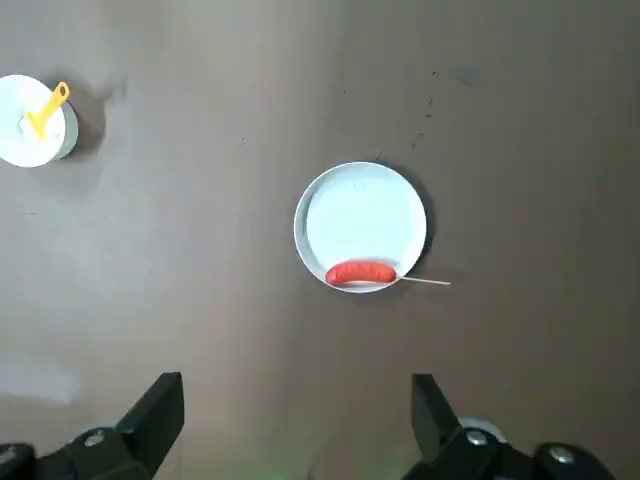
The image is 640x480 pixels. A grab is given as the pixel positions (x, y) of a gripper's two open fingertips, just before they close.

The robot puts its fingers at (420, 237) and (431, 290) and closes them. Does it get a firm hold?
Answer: No

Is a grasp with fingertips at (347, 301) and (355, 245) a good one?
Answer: Yes

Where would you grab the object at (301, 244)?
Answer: [[367, 249], [378, 296]]

